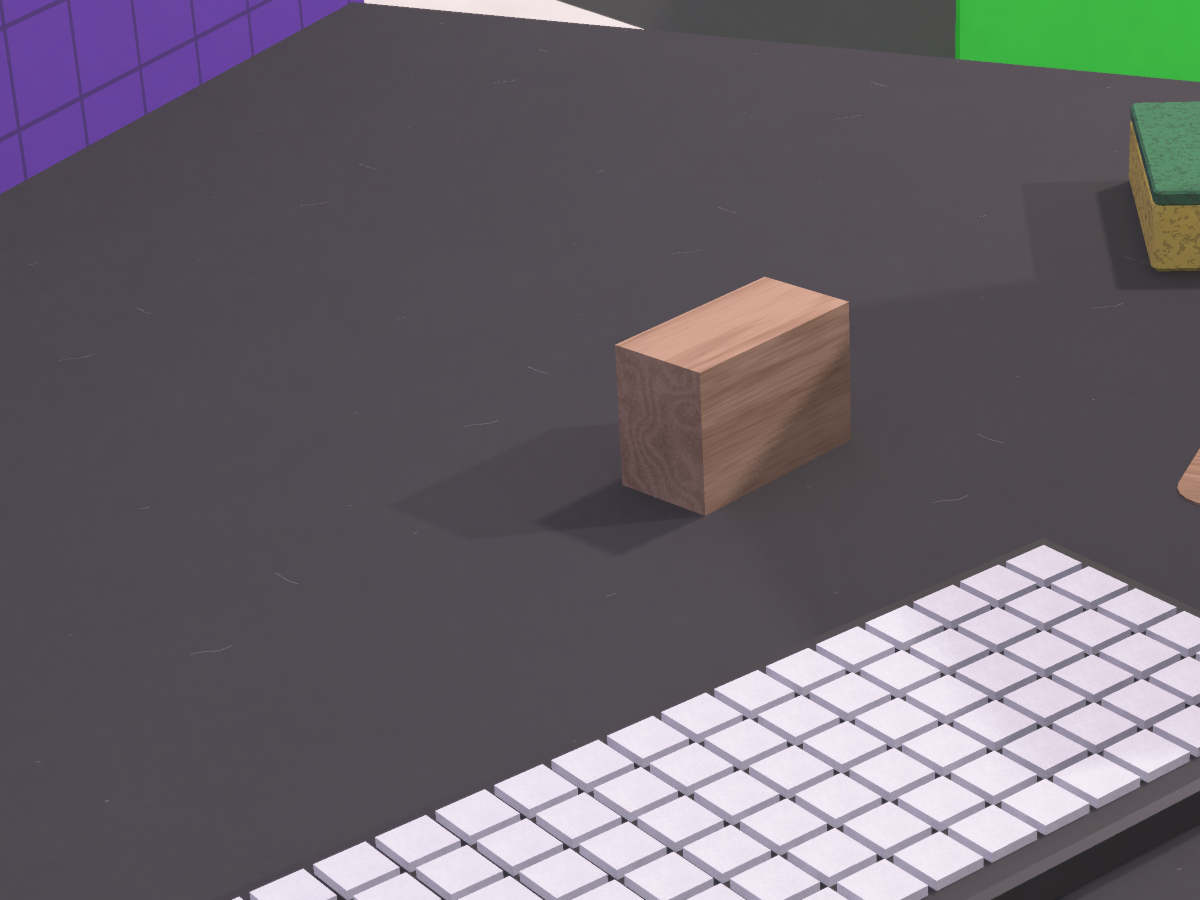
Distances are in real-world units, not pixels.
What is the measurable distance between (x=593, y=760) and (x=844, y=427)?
245 mm

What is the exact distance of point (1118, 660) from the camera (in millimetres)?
809

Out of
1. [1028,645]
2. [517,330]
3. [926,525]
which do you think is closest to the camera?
[1028,645]

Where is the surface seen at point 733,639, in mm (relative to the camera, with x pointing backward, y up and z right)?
(-865, -57, 40)

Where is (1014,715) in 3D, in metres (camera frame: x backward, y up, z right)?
(-0.784, -0.073, 0.114)

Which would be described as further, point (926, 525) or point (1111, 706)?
point (926, 525)

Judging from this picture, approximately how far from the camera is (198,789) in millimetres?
803

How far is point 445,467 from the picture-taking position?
3.232ft

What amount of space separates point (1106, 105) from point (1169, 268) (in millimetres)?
206

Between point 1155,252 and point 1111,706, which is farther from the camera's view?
point 1155,252

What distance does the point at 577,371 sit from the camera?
105.4cm

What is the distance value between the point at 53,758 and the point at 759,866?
0.22 m

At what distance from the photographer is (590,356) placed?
1066 mm

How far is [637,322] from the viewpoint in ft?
3.59

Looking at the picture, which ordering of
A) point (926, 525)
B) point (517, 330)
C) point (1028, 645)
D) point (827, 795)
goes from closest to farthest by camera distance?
point (827, 795), point (1028, 645), point (926, 525), point (517, 330)

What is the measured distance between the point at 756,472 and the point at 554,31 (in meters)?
0.54

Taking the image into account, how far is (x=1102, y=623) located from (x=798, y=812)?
133 mm

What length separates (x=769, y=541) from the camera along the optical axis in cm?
92.3

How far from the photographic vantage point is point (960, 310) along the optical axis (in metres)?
1.09

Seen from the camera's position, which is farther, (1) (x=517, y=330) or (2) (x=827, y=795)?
(1) (x=517, y=330)

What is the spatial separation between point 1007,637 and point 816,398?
0.17 m

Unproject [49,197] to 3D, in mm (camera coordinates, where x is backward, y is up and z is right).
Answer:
(-1255, 111, -241)

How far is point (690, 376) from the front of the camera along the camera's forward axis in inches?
36.34
